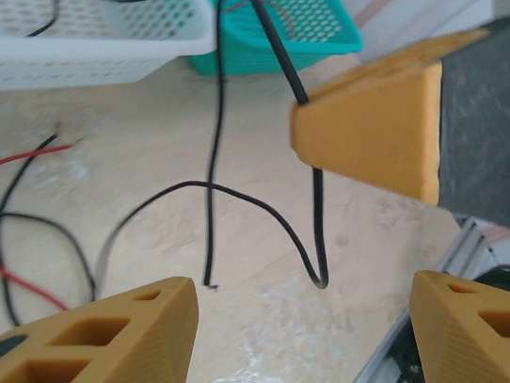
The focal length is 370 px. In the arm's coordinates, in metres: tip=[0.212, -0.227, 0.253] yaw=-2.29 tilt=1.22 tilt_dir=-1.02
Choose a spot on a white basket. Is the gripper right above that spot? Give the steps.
White basket: pixel (101, 41)
Going straight down, the gripper lands at: (72, 377)
Offset right in the picture ≈ -0.074 m (measured parallel to the ground, though from here the point appears right of the landing spot)
Offset up in the picture ≈ 0.183 m
Picture right, in the arm's axes = (cos(yaw), sin(yaw)) = (cos(-2.29), sin(-2.29)) = (-0.659, -0.752)
Picture up, in the arm's axes = (-sin(yaw), cos(yaw)) = (0.752, -0.659)
Move = offset right × picture right + offset up × picture up = -0.074 × (-0.659, -0.752) + 0.183 × (0.752, -0.659) = (0.186, -0.065) m
New position = tip + move = (0.212, -0.227) + (0.186, -0.065) = (0.398, -0.292) m
Length of the move = √(0.186² + (-0.065)²) = 0.197 m
Lined up (within 0.02 m)? 0.197 ≥ 0.02, so no
